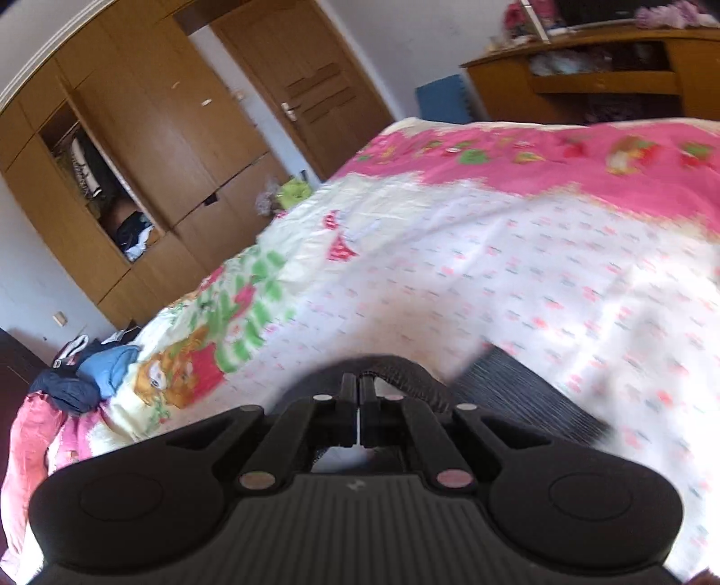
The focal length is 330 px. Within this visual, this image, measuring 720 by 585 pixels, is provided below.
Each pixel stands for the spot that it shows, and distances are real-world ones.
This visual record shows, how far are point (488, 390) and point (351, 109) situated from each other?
293.4 centimetres

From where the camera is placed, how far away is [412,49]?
1905 mm

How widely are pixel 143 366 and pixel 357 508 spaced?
3.002 ft

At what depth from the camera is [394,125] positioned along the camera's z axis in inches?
49.16

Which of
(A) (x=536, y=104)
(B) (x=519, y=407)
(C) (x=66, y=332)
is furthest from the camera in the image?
(C) (x=66, y=332)

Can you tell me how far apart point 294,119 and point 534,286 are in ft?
8.900

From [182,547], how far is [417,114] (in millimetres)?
2995

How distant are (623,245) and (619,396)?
0.595 feet

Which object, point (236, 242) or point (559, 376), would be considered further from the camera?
point (236, 242)

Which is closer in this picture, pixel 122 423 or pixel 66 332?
pixel 122 423

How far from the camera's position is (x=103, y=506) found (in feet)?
0.115

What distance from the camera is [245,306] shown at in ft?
2.354

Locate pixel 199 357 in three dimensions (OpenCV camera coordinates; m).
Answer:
(-0.324, 0.118, 0.643)

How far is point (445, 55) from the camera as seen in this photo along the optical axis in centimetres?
171.1

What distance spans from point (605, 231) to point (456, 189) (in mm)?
333

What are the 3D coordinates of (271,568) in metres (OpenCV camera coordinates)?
(-0.011, 0.037, 0.034)

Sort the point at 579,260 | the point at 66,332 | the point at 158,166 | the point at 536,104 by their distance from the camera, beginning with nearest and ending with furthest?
1. the point at 579,260
2. the point at 536,104
3. the point at 66,332
4. the point at 158,166

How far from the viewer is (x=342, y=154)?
271.0cm

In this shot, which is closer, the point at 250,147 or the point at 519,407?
the point at 519,407

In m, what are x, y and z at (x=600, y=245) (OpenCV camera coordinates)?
(0.273, -0.061, 0.292)

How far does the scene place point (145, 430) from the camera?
595mm

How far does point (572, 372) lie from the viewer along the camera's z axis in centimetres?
23.2

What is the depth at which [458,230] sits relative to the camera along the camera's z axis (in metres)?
0.450
